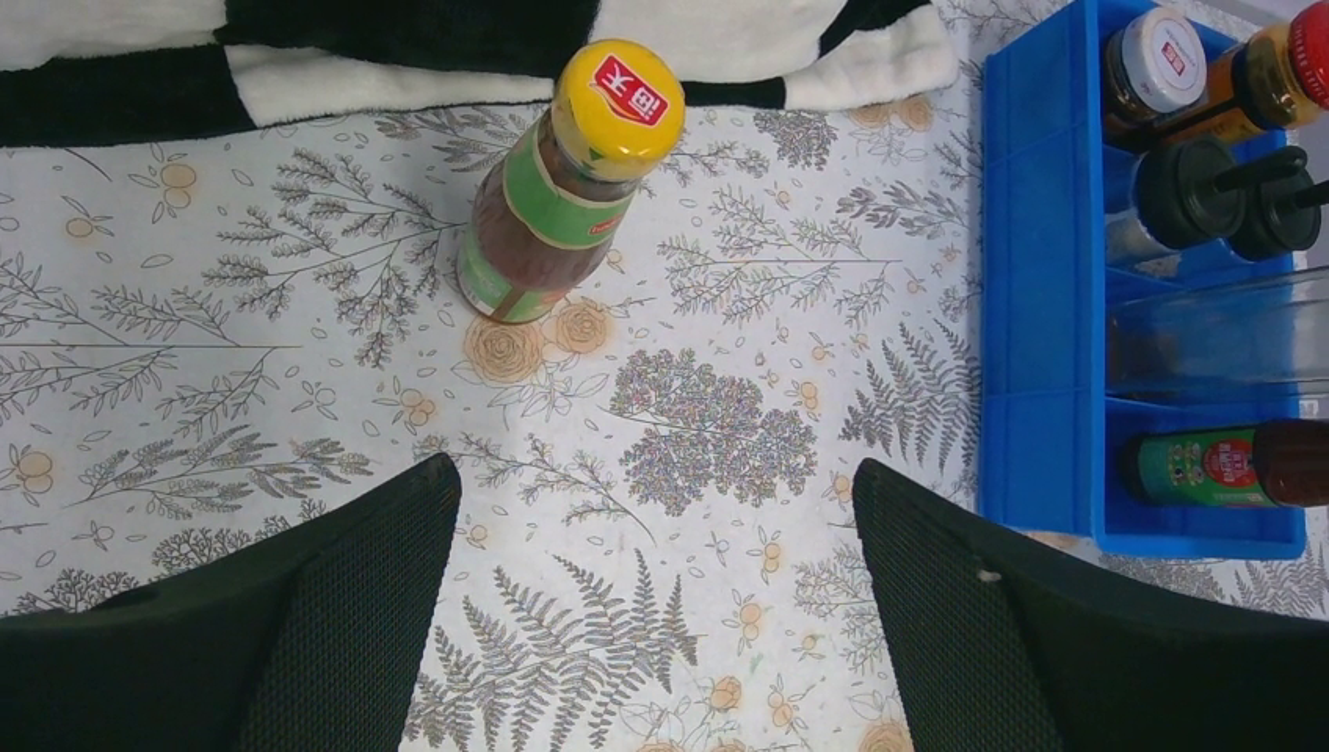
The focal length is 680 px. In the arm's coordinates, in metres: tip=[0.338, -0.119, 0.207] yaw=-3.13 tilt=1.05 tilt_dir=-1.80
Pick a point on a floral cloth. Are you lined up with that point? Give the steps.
Floral cloth: at (251, 353)
Spot straight below the gripper: (507, 468)
Error right in the image: about -0.113 m
Error up in the image: about 0.050 m
Image right, in the arm's axes = (cos(yaw), sin(yaw)) = (cos(-3.13), sin(-3.13)) = (-1.000, -0.012)
Image up, in the arm's axes = (-sin(yaw), cos(yaw)) = (0.012, -1.000)
Move = error right * image right + error up * image up = -0.113 * (-1.000, -0.012) + 0.050 * (0.012, -1.000) = (0.114, -0.049) m
Target = tip + move = (0.338, -0.119) + (0.114, -0.049) = (0.452, -0.168) m
Distance to move = sqrt(0.114^2 + (-0.049)^2) = 0.124 m
Lined up (within 0.02 m)? 0.124 >= 0.02, so no
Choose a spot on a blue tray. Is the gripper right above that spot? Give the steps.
Blue tray: at (1058, 426)
Spot straight below the gripper: (507, 468)
Error right in the image: about 0.305 m
Error up in the image: about 0.023 m
Image right, in the arm's axes = (cos(yaw), sin(yaw)) = (cos(-3.13), sin(-3.13)) = (-1.000, -0.012)
Image up, in the arm's axes = (-sin(yaw), cos(yaw)) = (0.012, -1.000)
Move = error right * image right + error up * image up = 0.305 * (-1.000, -0.012) + 0.023 * (0.012, -1.000) = (-0.305, -0.027) m
Target = tip + move = (0.338, -0.119) + (-0.305, -0.027) = (0.033, -0.146) m
Distance to move = sqrt((-0.305)^2 + (-0.027)^2) = 0.306 m
Lined up (within 0.02 m)? 0.306 >= 0.02, so no
